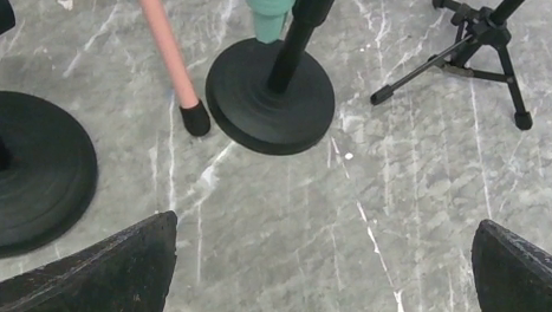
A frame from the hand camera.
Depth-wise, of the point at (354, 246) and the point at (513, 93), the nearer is the point at (354, 246).
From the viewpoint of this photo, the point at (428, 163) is 45.7 centimeters away.
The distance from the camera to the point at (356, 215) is 41.4 centimeters.
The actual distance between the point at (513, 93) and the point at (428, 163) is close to 12.1 centimeters.
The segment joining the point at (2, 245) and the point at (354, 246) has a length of 23.8 centimeters.
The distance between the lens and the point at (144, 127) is 40.3 centimeters.
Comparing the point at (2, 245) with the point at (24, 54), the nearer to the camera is the point at (2, 245).
